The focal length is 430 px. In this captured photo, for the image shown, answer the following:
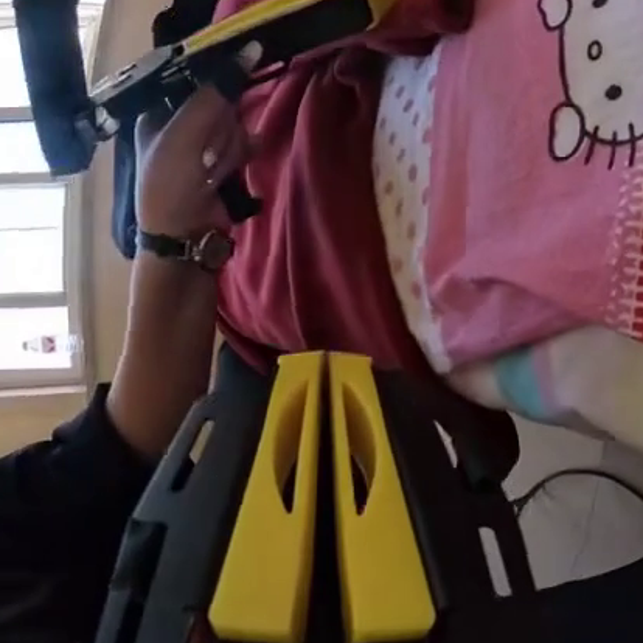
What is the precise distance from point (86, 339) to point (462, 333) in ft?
5.410

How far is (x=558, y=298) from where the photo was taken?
5.53 inches

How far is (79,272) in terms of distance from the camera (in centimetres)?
151.0

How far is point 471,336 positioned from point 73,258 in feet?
5.602

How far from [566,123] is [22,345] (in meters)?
1.886

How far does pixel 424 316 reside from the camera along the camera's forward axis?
21.9 centimetres

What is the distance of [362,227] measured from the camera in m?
0.259

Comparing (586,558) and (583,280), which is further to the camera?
(586,558)

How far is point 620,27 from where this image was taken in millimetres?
109

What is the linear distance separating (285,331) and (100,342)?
1428 millimetres

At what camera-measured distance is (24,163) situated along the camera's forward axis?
1.493 meters

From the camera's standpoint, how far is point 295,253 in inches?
12.03

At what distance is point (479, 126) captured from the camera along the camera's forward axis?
17.3cm

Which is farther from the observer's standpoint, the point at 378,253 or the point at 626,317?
the point at 378,253

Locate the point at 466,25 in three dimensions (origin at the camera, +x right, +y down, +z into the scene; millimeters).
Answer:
(67, -140, 174)

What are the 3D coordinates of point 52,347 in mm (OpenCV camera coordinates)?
(-1074, 80, 1543)

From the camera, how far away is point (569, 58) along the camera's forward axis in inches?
5.13

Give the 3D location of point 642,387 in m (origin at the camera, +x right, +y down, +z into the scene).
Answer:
(0.109, 0.020, 0.124)

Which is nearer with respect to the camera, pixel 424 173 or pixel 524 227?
pixel 524 227

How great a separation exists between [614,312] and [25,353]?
188.9cm

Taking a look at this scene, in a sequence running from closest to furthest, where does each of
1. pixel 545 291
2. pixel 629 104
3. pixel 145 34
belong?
pixel 629 104 < pixel 545 291 < pixel 145 34

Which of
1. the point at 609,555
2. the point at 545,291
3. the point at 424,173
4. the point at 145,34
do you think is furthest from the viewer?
the point at 145,34

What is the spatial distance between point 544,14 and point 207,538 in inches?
8.03
